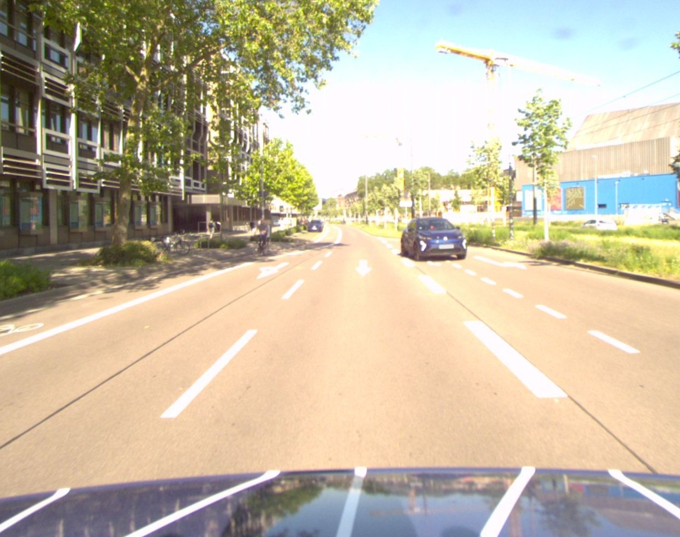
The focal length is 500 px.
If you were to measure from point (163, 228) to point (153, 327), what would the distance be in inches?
1235

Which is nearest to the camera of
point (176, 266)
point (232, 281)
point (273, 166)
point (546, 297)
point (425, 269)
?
point (546, 297)

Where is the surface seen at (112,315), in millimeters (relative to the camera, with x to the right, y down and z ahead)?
(-4250, 857, 9717)

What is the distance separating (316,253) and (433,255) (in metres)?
8.38

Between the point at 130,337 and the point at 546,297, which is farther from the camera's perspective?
the point at 546,297

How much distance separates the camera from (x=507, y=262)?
53.9 feet

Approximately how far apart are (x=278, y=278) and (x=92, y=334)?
22.1 feet

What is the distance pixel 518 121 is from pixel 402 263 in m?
6.80

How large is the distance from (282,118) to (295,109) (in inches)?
31.1

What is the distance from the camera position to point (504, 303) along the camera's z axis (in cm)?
924

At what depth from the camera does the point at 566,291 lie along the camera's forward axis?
10.1 m

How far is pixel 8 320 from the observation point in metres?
9.87

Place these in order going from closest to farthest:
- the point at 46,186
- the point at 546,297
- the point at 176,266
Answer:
the point at 546,297, the point at 176,266, the point at 46,186

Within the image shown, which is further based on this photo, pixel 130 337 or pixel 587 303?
pixel 587 303

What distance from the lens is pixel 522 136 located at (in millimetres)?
19181

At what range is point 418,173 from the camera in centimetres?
4295

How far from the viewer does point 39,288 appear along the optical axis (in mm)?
12041

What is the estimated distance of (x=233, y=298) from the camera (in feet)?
36.8

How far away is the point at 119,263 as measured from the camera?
60.3 ft

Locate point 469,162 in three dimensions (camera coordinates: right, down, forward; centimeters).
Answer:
(674, -549, 2483)

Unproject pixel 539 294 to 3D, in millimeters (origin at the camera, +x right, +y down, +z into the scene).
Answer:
(4108, 502, 10034)

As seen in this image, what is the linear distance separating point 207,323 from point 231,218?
50.9 m

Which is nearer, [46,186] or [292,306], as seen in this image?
[292,306]
